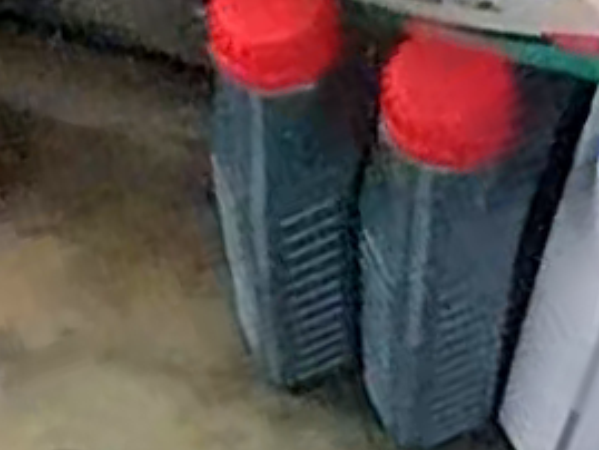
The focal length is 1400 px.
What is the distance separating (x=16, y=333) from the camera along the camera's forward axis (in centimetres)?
73.9

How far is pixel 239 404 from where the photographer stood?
71.7cm

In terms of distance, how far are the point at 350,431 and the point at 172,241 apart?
0.478 feet

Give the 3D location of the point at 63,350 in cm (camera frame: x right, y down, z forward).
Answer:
(-12.5, 6.7, 73.5)

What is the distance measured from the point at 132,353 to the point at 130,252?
0.060 meters

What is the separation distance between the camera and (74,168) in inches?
31.06

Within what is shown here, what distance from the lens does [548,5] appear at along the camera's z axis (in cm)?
31.4

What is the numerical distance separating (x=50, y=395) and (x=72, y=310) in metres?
0.051

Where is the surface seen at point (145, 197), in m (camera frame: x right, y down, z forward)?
(-0.086, -0.015, 0.779)

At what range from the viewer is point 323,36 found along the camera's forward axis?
48.9 cm

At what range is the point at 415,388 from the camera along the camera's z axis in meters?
0.626

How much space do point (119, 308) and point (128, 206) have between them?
6.3 cm

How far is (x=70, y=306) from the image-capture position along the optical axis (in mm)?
747

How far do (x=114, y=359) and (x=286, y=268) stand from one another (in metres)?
0.163

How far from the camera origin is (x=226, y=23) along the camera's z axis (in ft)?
1.632

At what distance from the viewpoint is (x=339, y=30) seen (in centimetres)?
48.5

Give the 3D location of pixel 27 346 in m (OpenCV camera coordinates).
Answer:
(-0.144, 0.064, 0.735)
